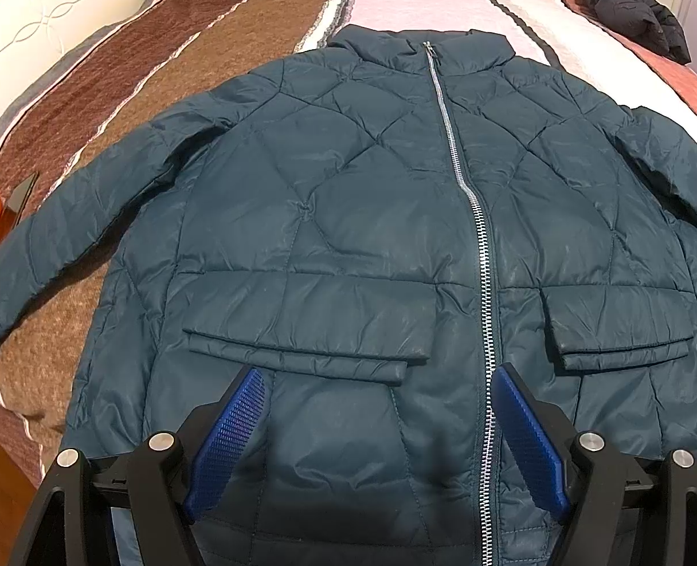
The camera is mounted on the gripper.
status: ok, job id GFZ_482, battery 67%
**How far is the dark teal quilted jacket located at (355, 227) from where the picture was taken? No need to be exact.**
21 centimetres

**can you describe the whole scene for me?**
a dark teal quilted jacket is laid out flat with its front zipper done up and its sleeves spread to the sides. it's on top of a striped blanket in brown, rust, pink and white, and a dark puffy item sits in the top right corner. two black gripper fingers with blue pads reach in from the bottom.

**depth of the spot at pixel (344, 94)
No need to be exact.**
33 centimetres

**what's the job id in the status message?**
GFZ_482

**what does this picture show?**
it shows a quilted jacket spread out on a striped blanket, with a gripper's two blue-padded fingers in front of it.

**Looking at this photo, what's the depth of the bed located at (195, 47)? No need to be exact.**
54 centimetres

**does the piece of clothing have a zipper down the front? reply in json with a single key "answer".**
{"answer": "yes"}

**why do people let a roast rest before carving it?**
resting lets the juices settle back into the meat so fewer run out when you cut it.

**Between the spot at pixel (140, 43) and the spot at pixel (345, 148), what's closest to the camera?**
The spot at pixel (345, 148)

